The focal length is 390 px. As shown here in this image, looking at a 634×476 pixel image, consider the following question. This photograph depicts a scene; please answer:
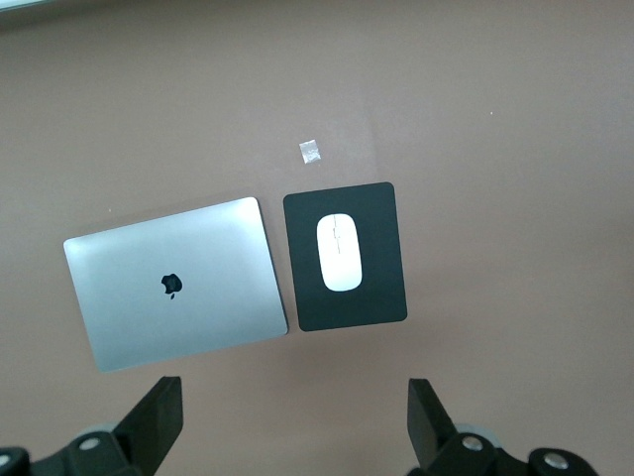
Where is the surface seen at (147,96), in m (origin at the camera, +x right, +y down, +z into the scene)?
(-0.255, -0.214, 0.561)

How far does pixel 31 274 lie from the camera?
59.4 cm

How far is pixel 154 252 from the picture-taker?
574 millimetres

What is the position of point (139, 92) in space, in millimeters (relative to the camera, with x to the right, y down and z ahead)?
(-266, -220, 561)

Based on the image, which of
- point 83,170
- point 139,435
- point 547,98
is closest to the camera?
point 139,435

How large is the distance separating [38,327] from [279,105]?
51.3 centimetres

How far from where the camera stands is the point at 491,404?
0.583 m

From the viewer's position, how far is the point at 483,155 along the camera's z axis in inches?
21.64

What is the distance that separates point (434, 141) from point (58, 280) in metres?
0.608

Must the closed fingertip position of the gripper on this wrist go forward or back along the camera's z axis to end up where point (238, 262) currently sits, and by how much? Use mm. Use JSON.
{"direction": "forward", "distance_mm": 404}

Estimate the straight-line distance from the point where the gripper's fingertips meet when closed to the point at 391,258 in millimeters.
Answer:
421

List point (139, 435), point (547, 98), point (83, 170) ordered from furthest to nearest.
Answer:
point (83, 170) → point (547, 98) → point (139, 435)

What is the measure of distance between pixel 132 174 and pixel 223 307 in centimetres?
24.3

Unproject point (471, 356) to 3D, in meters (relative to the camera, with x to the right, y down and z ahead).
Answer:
(0.228, 0.172, 0.577)

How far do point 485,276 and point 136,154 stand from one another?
1.804 feet

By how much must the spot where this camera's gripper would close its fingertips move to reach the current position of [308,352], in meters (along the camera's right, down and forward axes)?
(-0.007, 0.106, 0.422)

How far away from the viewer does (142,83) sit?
1.836 ft

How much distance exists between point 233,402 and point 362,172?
40.5 centimetres

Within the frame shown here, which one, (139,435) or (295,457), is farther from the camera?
(295,457)

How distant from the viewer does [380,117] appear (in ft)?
1.806

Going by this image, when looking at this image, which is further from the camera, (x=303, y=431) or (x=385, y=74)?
(x=303, y=431)

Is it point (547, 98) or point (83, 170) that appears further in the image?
point (83, 170)

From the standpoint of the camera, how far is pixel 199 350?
1.923 feet

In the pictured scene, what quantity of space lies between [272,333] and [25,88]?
0.519 metres

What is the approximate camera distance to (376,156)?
55.6 cm

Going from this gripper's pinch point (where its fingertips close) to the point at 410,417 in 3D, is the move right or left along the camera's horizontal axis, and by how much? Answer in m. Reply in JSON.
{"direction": "right", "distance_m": 0.044}

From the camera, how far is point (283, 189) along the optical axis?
56.6cm
